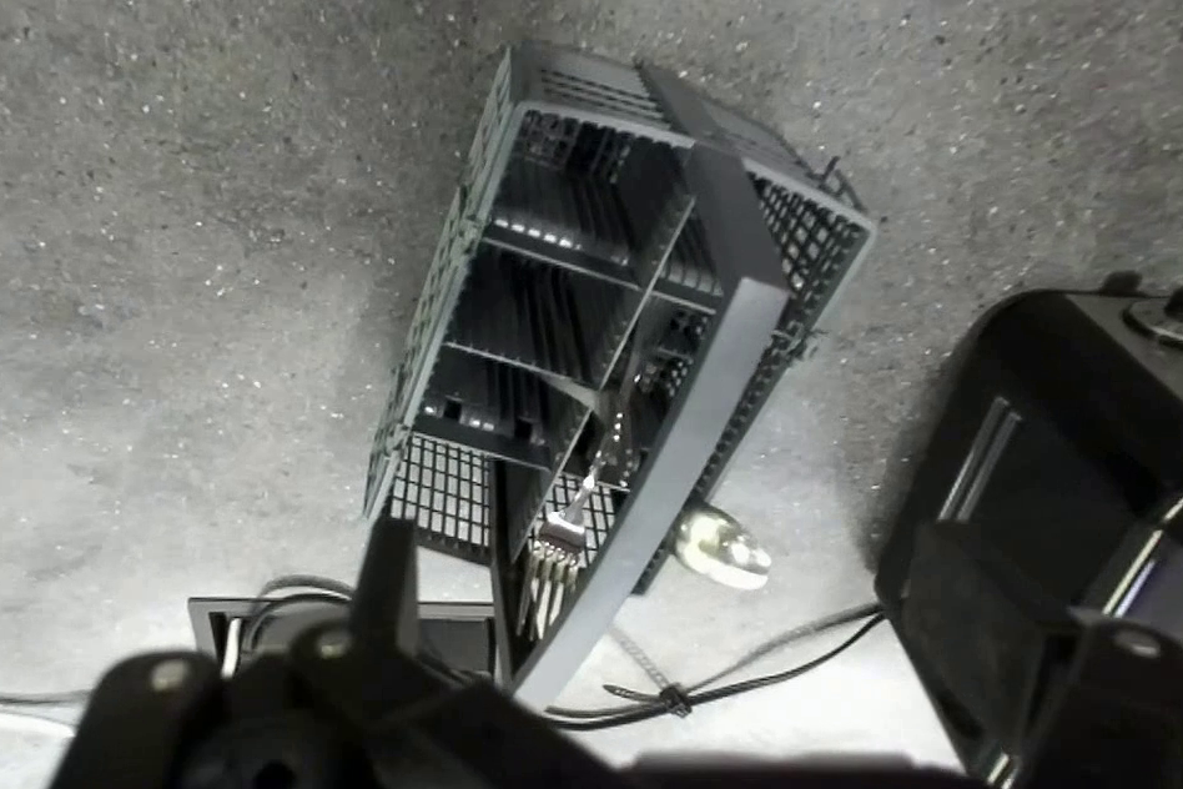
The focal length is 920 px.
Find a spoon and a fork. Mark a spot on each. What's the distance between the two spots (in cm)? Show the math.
Spoon: pixel (719, 544), depth ~ 43.1 cm
Fork: pixel (560, 538), depth ~ 41.4 cm
Gap across the image ~ 7.6 cm
Depth gap = 43.1 - 41.4 = 1.7 cm
Distance = sqrt(gap across the image**2 + depth gap**2) = sqrt(7.6**2 + 1.7**2) = 7.8 cm
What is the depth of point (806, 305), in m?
0.381
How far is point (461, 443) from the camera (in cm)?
42.0
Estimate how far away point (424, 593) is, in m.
0.629
